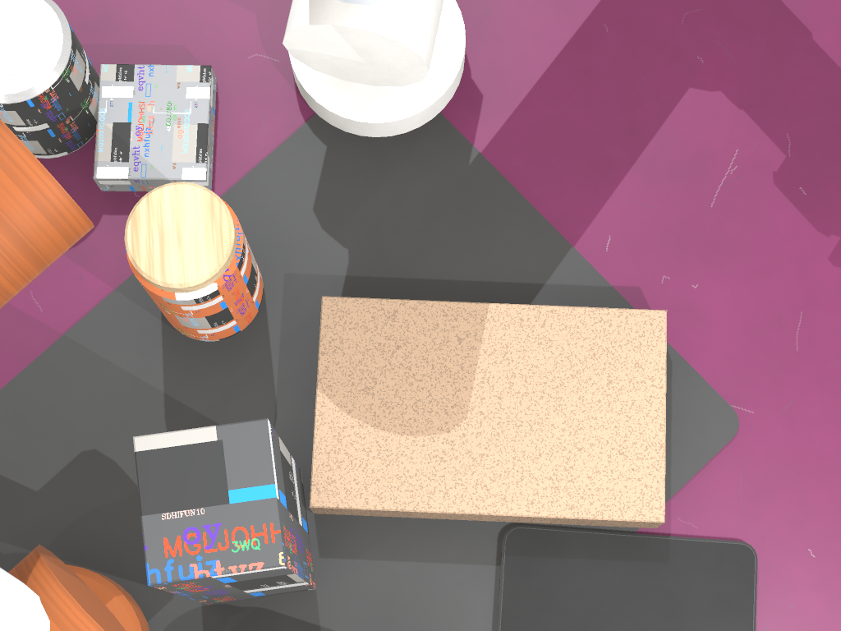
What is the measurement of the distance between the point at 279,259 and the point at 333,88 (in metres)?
0.114

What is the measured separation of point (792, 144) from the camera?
1032mm

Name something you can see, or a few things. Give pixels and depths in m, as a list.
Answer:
- jar [194, 260]: 0.873 m

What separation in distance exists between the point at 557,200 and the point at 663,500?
21.0 cm

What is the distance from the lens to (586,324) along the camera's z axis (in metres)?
0.965

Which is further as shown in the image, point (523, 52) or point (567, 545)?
point (523, 52)

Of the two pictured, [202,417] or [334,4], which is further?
[202,417]

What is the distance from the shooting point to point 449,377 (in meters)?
0.958

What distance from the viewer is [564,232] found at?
102.0cm

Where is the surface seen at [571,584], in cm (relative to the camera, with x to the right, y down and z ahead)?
(9.1, 16.3, 96.1)

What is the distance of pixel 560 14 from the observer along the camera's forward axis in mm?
1053

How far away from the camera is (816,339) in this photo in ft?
3.293

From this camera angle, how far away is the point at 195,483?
2.529ft

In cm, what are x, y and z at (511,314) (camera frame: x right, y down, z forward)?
(5.5, -0.1, 96.6)

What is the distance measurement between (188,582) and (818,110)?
20.74 inches

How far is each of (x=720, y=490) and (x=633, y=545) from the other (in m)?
0.067

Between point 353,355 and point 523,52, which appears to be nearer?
point 353,355

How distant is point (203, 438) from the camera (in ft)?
2.545
